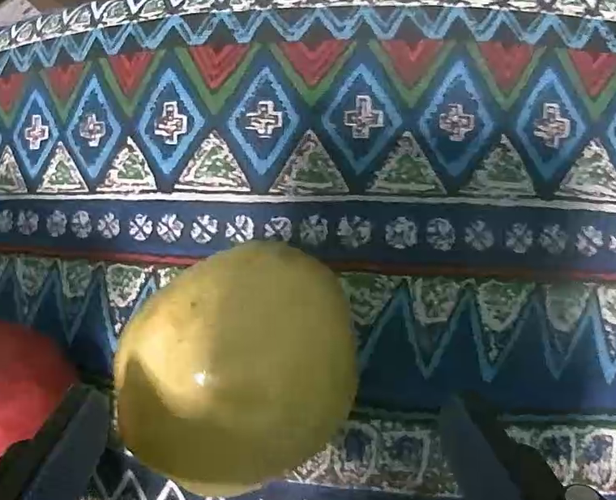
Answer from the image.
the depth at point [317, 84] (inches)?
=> 7.0 inches
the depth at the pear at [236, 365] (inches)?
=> 4.7 inches
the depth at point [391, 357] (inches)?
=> 6.8 inches
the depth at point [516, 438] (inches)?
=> 6.2 inches
